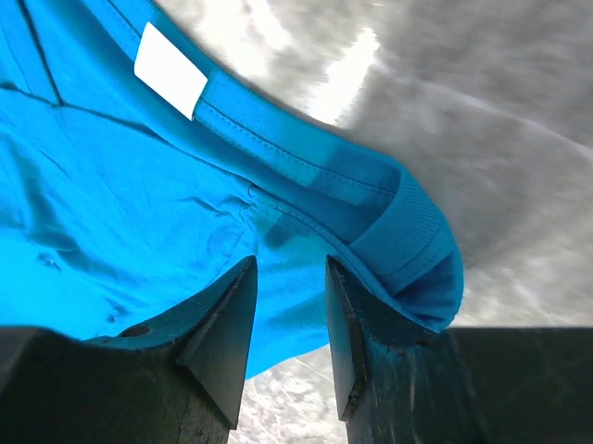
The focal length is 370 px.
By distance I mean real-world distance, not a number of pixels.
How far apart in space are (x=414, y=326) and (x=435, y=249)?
1.89 inches

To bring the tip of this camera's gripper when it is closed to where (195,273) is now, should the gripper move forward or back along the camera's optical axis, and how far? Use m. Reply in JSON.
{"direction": "forward", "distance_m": 0.048}

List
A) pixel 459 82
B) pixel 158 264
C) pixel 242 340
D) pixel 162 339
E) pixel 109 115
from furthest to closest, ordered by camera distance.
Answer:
pixel 158 264, pixel 109 115, pixel 242 340, pixel 459 82, pixel 162 339

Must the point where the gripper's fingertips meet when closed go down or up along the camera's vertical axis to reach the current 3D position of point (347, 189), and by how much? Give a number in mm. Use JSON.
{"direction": "up", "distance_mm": 29}

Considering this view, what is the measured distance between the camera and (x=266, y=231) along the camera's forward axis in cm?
15.4

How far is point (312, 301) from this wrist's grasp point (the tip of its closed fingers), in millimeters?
33

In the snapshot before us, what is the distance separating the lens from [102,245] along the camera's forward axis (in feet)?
0.734

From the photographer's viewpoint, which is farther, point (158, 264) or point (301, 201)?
point (158, 264)

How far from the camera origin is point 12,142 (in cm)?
19.6

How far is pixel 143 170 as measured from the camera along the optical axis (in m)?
0.167

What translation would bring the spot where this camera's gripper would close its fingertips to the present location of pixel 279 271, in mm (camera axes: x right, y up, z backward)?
(-6, -5, -17)

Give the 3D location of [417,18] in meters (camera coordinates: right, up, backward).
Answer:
(0.027, 0.049, -0.087)

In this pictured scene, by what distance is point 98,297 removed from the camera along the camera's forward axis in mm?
268

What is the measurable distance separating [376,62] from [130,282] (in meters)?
0.208

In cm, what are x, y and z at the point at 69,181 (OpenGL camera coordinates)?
(-13.0, 2.1, -19.9)

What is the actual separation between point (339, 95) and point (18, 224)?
248mm

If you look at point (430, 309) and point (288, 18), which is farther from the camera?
point (430, 309)

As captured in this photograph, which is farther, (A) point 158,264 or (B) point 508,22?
(A) point 158,264

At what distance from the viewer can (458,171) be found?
10.5 cm

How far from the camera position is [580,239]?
102 millimetres

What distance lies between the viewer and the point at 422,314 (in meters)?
0.135

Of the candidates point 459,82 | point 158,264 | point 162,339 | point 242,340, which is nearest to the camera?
point 162,339

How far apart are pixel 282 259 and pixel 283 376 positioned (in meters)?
0.110

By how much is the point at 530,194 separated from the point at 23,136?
0.760 ft

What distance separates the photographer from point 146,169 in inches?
6.53

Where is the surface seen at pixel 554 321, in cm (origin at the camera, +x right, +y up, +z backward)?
(8.4, -3.4, -12.1)

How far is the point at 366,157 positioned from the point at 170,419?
0.087m
